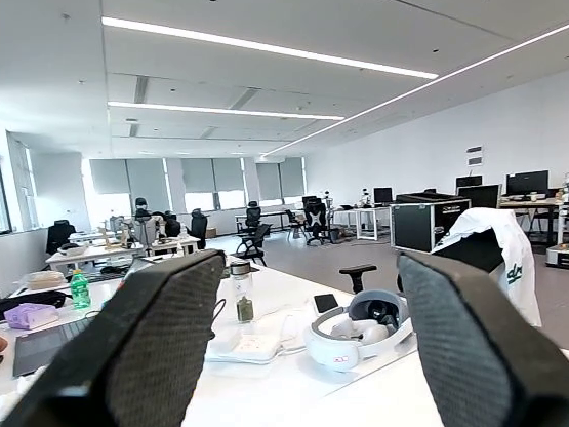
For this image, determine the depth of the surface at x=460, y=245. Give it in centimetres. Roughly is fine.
167 cm
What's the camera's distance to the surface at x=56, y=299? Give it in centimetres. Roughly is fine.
135 cm
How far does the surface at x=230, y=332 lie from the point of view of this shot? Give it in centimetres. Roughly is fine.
73 cm
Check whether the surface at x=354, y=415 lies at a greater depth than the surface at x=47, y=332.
no
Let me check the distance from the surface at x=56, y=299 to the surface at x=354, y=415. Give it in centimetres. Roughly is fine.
138 cm
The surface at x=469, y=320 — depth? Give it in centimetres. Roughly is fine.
6 cm
